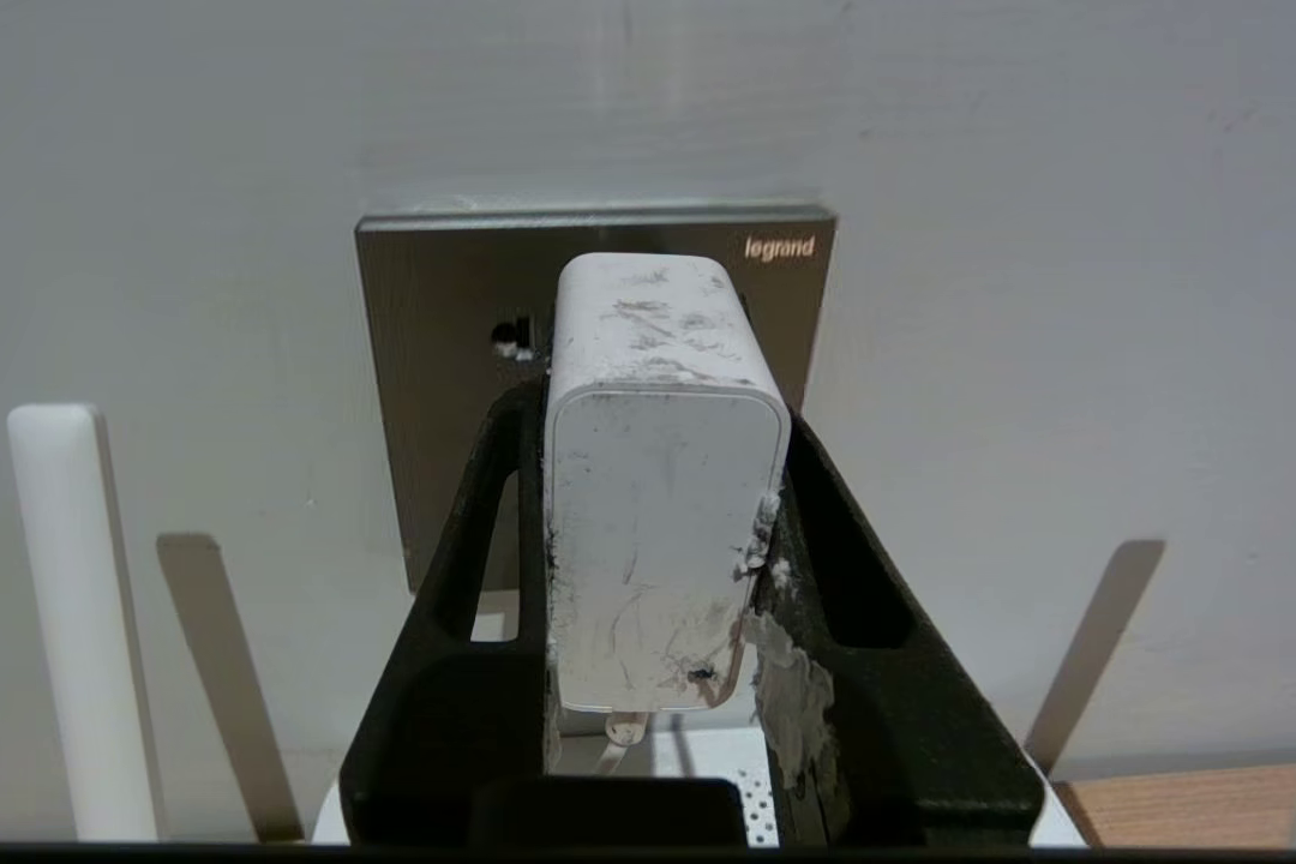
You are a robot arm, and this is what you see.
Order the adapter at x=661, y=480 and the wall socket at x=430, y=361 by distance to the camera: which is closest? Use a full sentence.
Between the adapter at x=661, y=480 and the wall socket at x=430, y=361, the one that comes first in depth is the adapter.
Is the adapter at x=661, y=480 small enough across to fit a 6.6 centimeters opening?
yep
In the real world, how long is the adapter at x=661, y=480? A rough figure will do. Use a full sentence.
In the real world, the longest dimension of the adapter at x=661, y=480 is about 8 centimeters.
